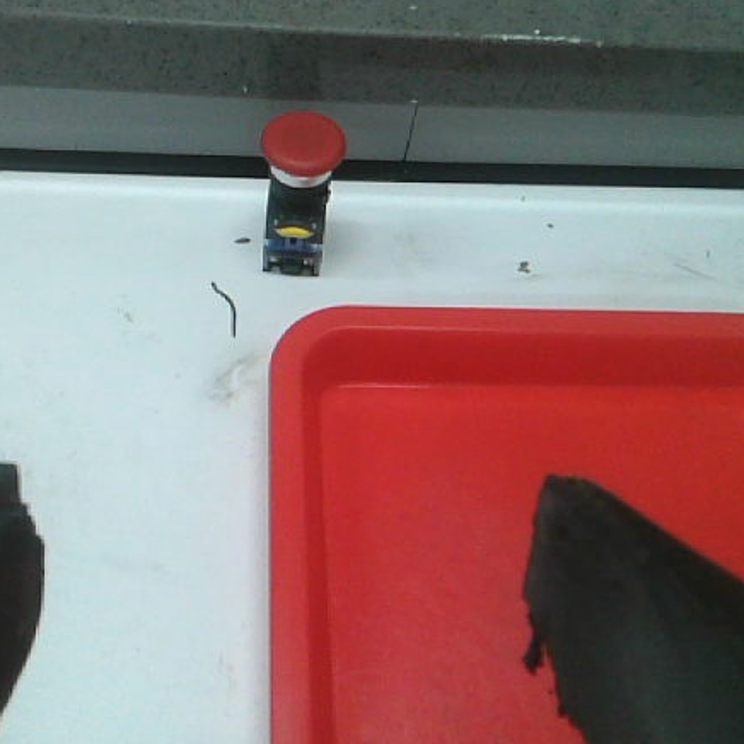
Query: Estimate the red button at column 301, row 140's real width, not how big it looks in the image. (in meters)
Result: Roughly 0.037 meters.
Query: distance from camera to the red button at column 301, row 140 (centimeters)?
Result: About 37.0 centimeters.
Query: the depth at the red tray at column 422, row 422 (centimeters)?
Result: 37.4 centimeters, roughly.
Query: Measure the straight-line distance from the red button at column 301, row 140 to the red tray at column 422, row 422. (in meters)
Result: My estimate is 0.136 meters.
